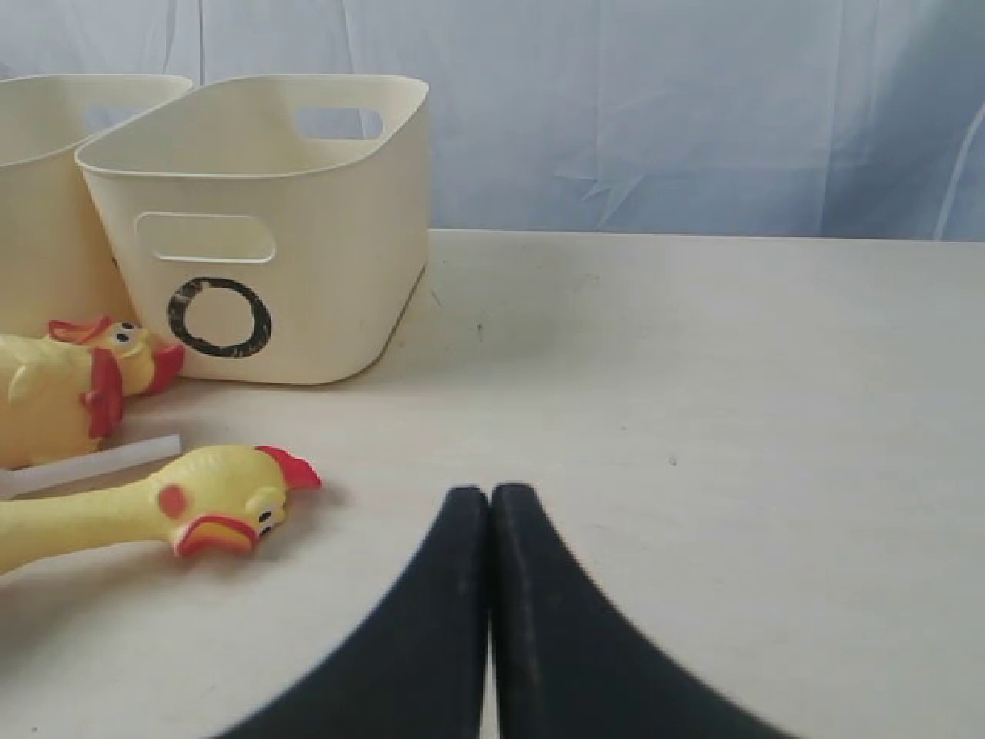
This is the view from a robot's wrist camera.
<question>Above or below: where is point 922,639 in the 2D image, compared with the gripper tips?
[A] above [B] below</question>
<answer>B</answer>
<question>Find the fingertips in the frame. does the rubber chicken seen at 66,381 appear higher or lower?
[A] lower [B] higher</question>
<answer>B</answer>
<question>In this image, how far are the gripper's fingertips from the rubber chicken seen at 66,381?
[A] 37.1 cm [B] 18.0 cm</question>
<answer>A</answer>
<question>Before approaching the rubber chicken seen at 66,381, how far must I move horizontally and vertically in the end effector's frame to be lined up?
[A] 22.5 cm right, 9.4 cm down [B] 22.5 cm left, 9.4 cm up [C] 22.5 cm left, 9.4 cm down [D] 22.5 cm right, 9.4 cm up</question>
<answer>C</answer>
